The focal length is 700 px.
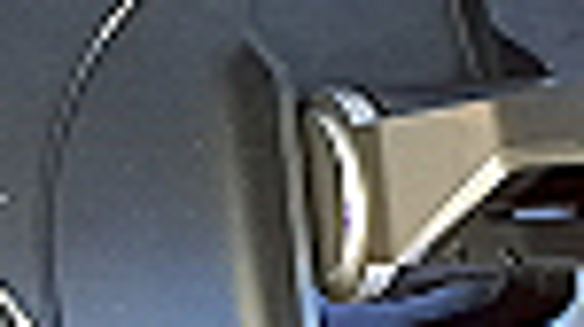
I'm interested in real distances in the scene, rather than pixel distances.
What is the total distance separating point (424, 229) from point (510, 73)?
9.75 inches

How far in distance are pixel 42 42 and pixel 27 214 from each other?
10.3 centimetres

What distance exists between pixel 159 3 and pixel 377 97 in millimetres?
154

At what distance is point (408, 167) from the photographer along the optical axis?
0.338m

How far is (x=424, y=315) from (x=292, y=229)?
14.9cm

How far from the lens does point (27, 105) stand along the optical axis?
405 mm

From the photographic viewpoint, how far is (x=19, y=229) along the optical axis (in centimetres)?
38.9

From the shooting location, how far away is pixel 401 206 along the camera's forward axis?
0.345 meters

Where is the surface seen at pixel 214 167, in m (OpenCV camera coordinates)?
(-0.048, 0.002, 0.436)

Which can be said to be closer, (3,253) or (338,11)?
(3,253)

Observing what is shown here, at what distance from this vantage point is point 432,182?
327 millimetres

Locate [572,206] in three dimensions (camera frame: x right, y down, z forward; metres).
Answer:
(0.130, 0.020, 0.323)

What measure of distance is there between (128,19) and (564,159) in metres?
0.283

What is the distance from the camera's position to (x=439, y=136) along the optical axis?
32.0cm

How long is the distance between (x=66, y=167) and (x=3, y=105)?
0.163ft

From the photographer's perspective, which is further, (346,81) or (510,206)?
(346,81)

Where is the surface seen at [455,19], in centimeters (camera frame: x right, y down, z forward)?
(13.2, -11.6, 56.2)

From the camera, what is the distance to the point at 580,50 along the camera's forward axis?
56.9 centimetres

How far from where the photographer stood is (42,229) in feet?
1.291

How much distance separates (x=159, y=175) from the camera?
0.423 m

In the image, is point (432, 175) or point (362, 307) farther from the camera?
point (362, 307)
